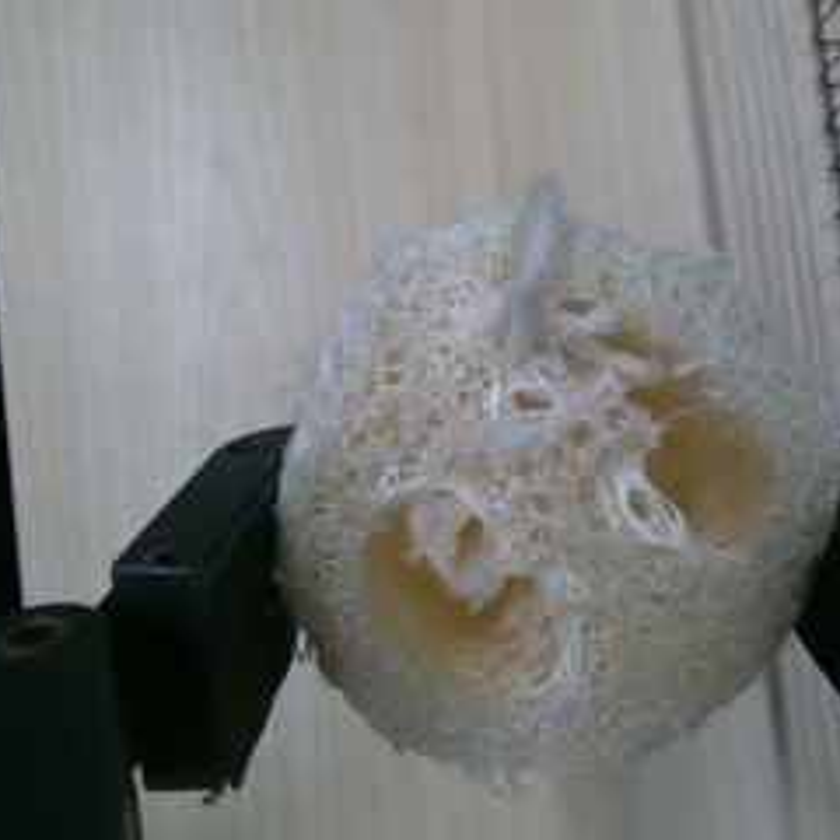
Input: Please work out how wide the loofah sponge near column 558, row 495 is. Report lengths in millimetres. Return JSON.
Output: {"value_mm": 50}
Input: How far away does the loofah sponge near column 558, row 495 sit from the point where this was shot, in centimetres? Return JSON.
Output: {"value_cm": 6.6}
